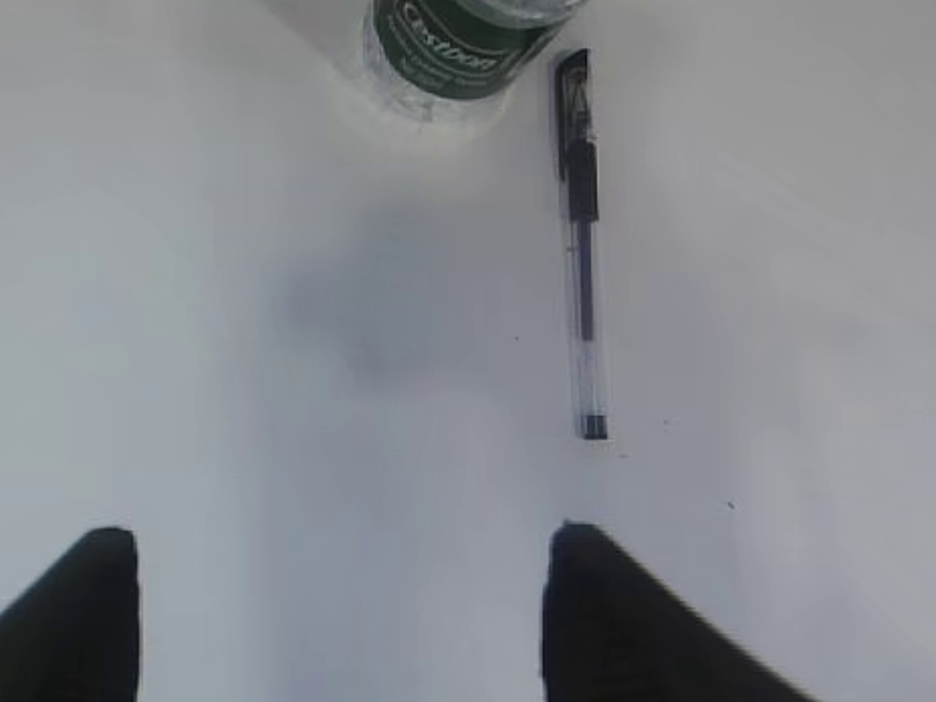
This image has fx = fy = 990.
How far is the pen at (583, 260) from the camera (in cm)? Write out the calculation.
Physical size: about 15.0 cm
Edges: (570, 56), (596, 440)
Size in pixels = sqrt((596 - 570)^2 + (440 - 56)^2) = 385 px
Depth = focal length * physical size / size in pixels = 990 * 15.0 / 385 = 38.6 cm
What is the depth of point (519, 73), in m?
0.35
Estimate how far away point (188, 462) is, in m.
0.34
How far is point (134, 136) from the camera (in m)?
0.36
